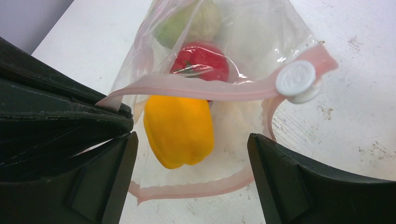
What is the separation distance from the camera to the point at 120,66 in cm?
37.3

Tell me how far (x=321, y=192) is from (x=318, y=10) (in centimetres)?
29.9

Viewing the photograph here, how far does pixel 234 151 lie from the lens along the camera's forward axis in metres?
0.284

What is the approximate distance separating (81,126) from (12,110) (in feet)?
0.100

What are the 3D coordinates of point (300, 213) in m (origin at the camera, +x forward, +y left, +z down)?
(0.078, -0.040, 0.040)

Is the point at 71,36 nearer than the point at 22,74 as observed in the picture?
No

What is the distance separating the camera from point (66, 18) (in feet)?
1.457

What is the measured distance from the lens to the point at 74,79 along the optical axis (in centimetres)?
40.6

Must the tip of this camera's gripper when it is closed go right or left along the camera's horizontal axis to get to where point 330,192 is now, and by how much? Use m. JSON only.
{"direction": "right", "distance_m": 0.043}

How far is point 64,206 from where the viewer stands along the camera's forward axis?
6.8 cm

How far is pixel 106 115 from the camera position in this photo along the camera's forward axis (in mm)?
106

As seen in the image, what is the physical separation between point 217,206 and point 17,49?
272 millimetres

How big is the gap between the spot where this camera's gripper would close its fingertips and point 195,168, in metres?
0.162

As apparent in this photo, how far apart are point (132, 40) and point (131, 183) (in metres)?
0.254

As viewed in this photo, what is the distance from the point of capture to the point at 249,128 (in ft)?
0.926

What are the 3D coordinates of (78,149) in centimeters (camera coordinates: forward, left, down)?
(11.1, 6.5, 2.1)

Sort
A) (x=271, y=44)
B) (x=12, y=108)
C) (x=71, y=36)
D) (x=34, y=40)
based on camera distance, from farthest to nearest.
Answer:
(x=34, y=40), (x=71, y=36), (x=271, y=44), (x=12, y=108)

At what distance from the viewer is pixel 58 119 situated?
8.4 centimetres

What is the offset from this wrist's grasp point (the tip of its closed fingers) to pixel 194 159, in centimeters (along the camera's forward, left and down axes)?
(7.4, -0.1, 3.4)

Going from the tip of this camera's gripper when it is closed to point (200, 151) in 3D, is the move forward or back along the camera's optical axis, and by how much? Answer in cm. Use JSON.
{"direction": "forward", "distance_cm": 6.9}

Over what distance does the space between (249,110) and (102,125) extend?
22.0 cm

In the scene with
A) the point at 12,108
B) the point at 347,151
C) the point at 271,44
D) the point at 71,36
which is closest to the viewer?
the point at 12,108

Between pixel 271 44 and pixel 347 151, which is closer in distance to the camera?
pixel 347 151

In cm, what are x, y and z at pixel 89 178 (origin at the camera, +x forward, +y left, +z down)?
(8.3, 4.4, 2.8)

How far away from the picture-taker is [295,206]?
0.081 m

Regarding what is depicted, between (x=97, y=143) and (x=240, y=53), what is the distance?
9.52 inches

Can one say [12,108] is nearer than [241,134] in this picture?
Yes
